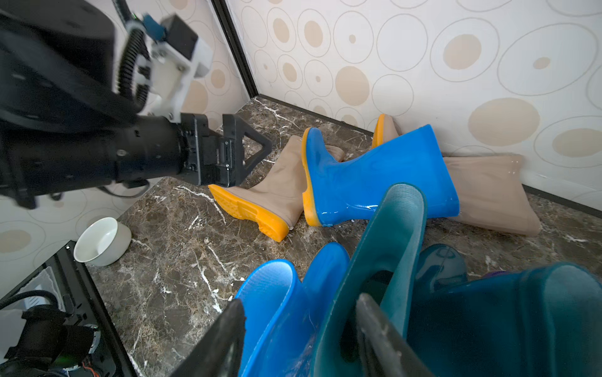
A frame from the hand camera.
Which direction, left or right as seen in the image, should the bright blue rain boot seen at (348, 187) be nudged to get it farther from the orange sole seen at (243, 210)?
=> right
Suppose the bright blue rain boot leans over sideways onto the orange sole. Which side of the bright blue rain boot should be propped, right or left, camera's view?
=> left
